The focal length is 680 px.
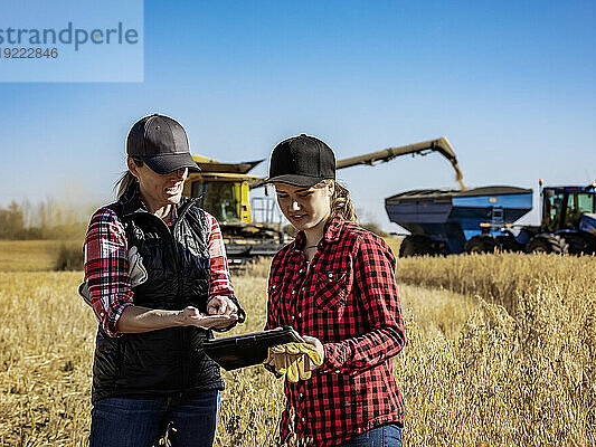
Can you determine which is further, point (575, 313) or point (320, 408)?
point (575, 313)

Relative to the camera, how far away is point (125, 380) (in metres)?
2.19

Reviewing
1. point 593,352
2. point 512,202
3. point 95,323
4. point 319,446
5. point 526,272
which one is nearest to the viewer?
point 319,446

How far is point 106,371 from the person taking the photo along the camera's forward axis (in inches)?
87.0

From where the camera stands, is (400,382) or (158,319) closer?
(158,319)

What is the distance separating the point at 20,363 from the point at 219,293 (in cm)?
445

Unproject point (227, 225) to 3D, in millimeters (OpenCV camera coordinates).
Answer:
(-1874, 45, 18164)

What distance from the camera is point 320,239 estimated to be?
2212 mm

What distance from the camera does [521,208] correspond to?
20283 mm

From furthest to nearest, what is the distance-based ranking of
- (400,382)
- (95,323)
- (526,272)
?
(526,272) > (95,323) > (400,382)

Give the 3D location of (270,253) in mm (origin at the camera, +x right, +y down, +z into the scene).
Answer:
(-740, 785, 18048)

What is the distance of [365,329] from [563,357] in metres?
2.79

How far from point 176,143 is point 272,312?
0.65 meters

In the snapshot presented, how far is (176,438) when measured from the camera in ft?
7.67

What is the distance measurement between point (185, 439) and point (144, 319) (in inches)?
19.8

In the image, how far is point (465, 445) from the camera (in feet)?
9.82

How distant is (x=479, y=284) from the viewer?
11.5 m

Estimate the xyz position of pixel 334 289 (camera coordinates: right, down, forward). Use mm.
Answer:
(112, 202, 2061)

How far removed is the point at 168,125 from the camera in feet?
7.60

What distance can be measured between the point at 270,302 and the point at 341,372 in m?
0.44

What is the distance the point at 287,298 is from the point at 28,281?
47.5 feet

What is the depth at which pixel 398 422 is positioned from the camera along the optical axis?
208cm
